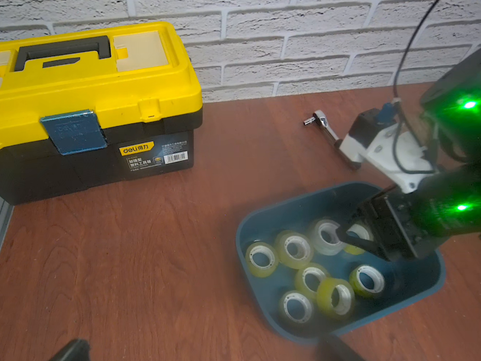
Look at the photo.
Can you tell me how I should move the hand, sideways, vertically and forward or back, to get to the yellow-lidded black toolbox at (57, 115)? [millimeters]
191 to the left / 45 up / 267 forward

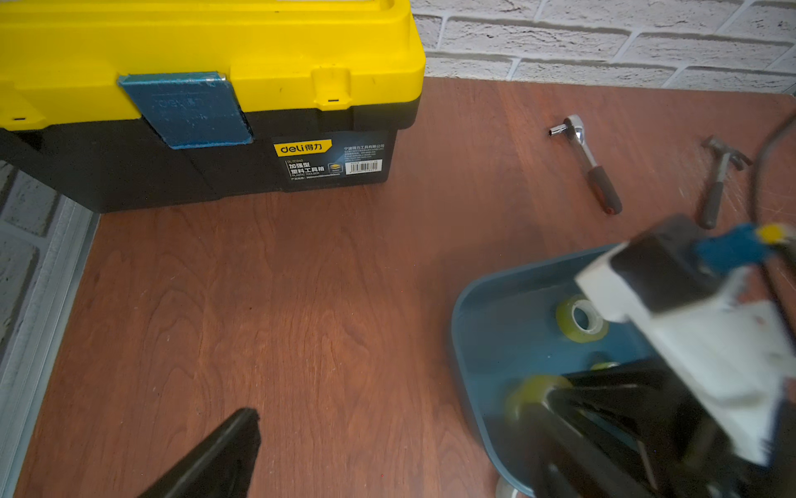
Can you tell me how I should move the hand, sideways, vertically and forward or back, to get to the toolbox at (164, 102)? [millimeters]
158 to the left / 90 up / 156 forward

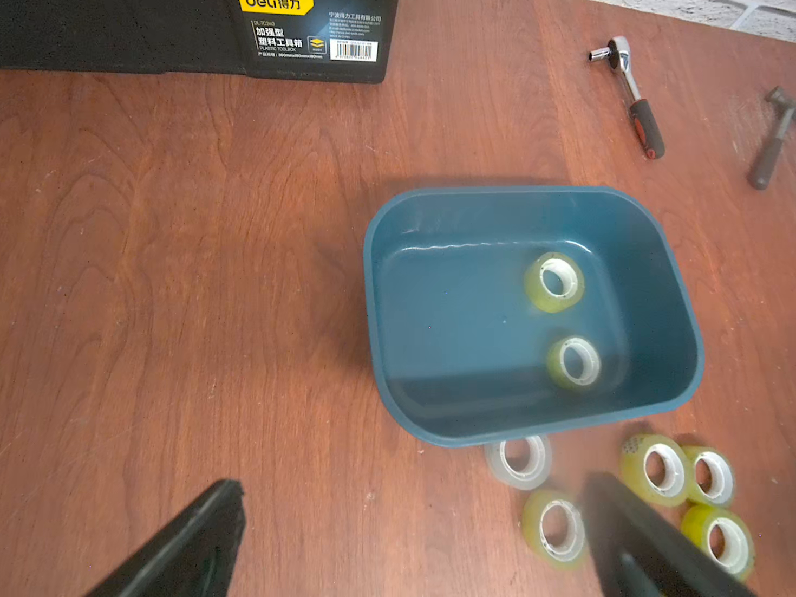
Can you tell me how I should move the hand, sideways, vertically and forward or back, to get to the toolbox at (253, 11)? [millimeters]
127 to the left / 135 up / 278 forward

